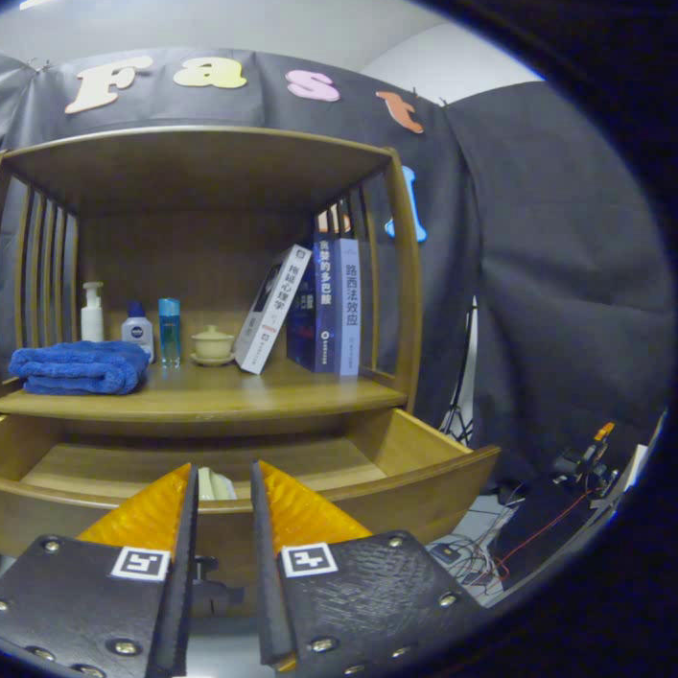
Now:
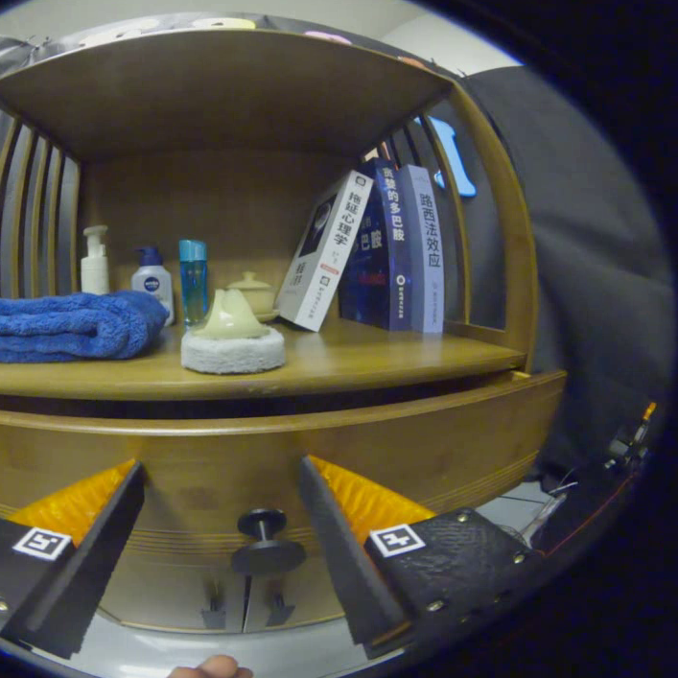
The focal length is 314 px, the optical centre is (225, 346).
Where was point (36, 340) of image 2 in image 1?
[62, 381]
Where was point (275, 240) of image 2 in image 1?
[237, 292]
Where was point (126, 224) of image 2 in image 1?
[115, 274]
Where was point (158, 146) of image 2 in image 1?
[144, 208]
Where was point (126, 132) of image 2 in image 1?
[118, 199]
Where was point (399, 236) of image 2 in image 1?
[326, 300]
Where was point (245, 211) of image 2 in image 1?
[212, 268]
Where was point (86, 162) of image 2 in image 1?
[83, 217]
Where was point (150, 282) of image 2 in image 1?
[135, 330]
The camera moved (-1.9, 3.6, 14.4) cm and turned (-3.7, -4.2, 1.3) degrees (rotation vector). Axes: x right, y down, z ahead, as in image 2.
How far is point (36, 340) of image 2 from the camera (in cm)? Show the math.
Match in image 1: (62, 381)
Lens distortion: too large to triangulate
Estimated depth ≈ 23.6 cm
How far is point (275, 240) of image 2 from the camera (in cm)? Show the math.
Match in image 1: (237, 292)
Lens distortion: too large to triangulate
Estimated depth ≈ 51.2 cm
